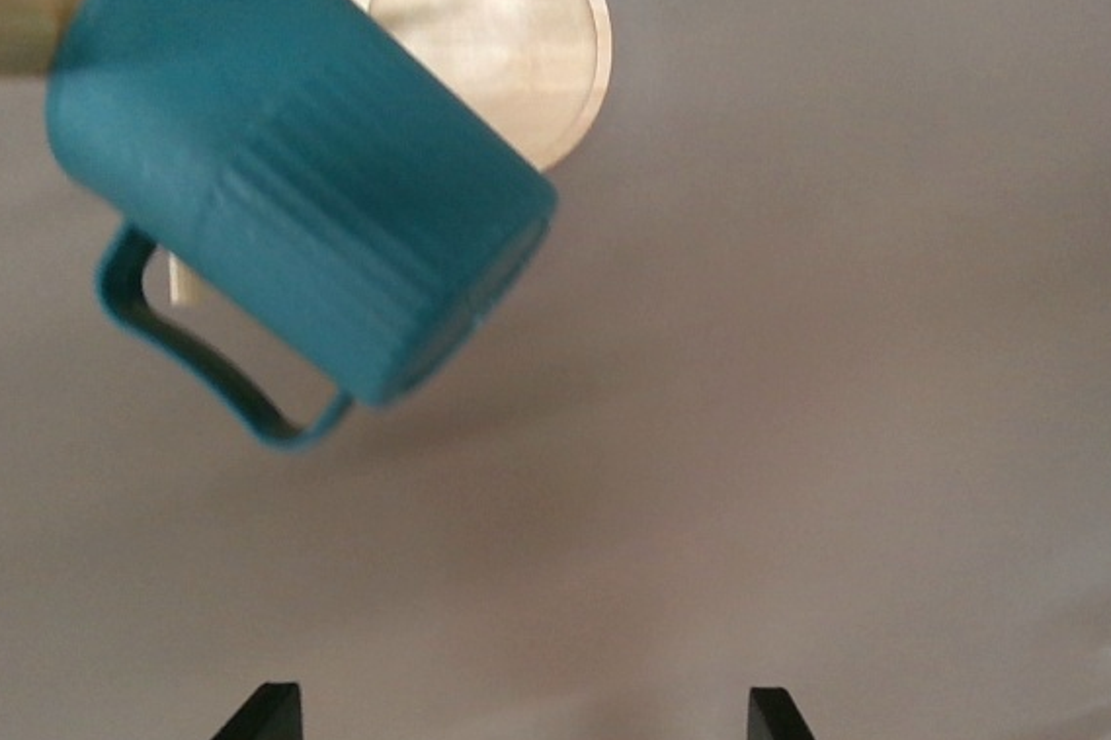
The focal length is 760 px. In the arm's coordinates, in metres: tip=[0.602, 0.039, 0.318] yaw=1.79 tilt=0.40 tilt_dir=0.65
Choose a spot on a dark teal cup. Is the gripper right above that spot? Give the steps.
Dark teal cup: pixel (268, 141)
Going straight down, the gripper lands at: (462, 290)
Gap right in the picture ≈ -0.043 m
Gap up in the picture ≈ 0.111 m
Picture right, in the arm's axes = (cos(yaw), sin(yaw)) = (cos(1.79), sin(1.79)) = (-0.217, 0.976)
Picture up, in the arm's axes = (-sin(yaw), cos(yaw)) = (-0.976, -0.217)
Move = gap right * picture right + gap up * picture up = -0.043 * (-0.217, 0.976) + 0.111 * (-0.976, -0.217) = (-0.099, -0.066) m
Target = tip + move = (0.602, 0.039) + (-0.099, -0.066) = (0.503, -0.027) m
Distance to move = sqrt((-0.099)^2 + (-0.066)^2) = 0.119 m
Lined up (within 0.02 m)? 0.119 >= 0.02, so no
